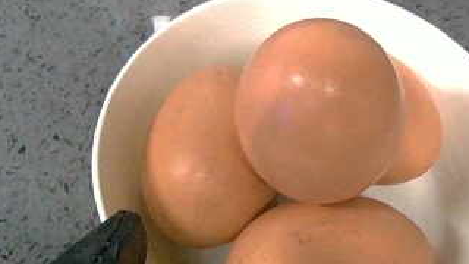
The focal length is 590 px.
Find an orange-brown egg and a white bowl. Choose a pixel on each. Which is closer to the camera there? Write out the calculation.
Orange-brown egg: pixel (320, 103), depth: about 12.7 cm
White bowl: pixel (466, 203), depth: about 17.6 cm
Compare the depths: 12.7 < 17.6
Closer to the camera: orange-brown egg
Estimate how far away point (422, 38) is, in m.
0.186
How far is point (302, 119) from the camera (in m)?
0.129
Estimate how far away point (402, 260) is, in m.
0.147
